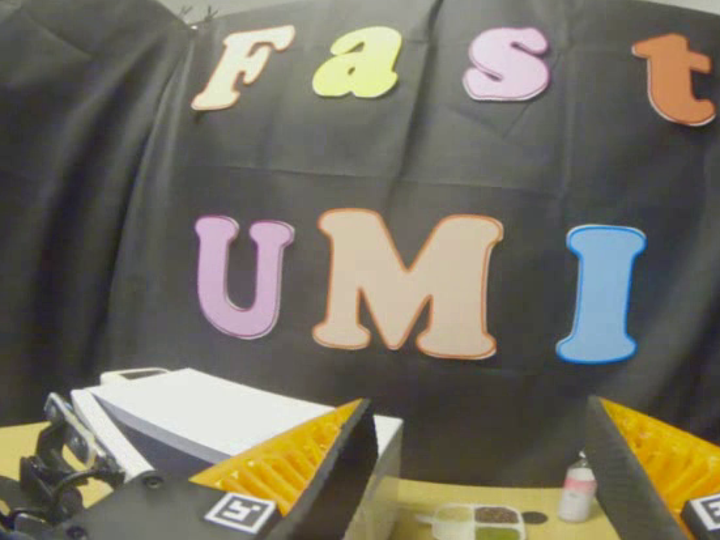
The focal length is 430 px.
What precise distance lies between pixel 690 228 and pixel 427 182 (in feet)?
1.86

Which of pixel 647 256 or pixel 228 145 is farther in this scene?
pixel 228 145

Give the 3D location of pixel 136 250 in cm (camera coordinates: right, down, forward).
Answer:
(-57.4, -3.7, 95.4)

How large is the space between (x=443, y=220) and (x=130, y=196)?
82.1cm

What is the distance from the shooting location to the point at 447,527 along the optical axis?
1.991ft

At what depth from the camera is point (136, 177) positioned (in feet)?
3.28

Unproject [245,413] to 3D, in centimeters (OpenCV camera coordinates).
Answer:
(-18.9, 24.7, 59.9)

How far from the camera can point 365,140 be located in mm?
878

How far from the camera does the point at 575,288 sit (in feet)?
2.40

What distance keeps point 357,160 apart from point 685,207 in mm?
715

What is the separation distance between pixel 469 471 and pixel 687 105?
104.0cm

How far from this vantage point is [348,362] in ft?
2.84

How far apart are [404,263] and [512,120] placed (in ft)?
1.34

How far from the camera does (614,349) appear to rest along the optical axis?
0.70m

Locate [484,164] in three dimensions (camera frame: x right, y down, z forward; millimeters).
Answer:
(246, -243, 793)

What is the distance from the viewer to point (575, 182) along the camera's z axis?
732mm

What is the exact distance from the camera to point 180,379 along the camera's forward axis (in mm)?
709

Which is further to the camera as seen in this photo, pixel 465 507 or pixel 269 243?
pixel 269 243

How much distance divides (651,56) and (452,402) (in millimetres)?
987

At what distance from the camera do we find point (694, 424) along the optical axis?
2.118 feet
